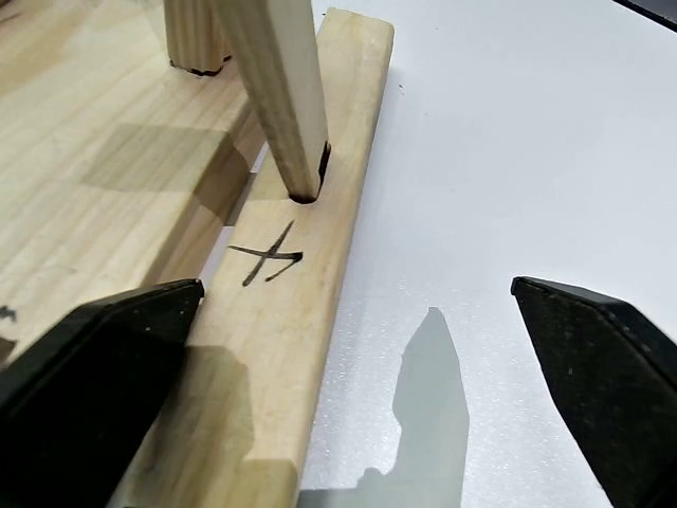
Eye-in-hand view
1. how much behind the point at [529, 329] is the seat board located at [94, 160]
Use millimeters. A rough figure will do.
24 millimeters
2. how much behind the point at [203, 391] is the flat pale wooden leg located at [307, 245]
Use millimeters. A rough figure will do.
25 millimeters
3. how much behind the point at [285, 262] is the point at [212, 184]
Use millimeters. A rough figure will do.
21 millimeters
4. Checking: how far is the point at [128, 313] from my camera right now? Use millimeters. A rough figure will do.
67 millimeters
